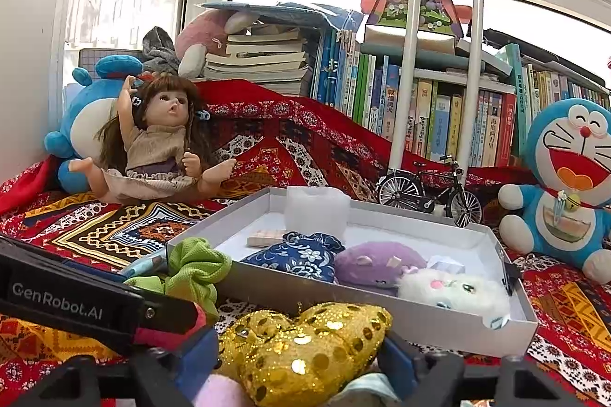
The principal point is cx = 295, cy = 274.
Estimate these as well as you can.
Q: How many mm is the doll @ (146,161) from the camera along each axis? The axes are x right, y down, z forward; give signed x, y, z.
A: [-211, -127, 447]
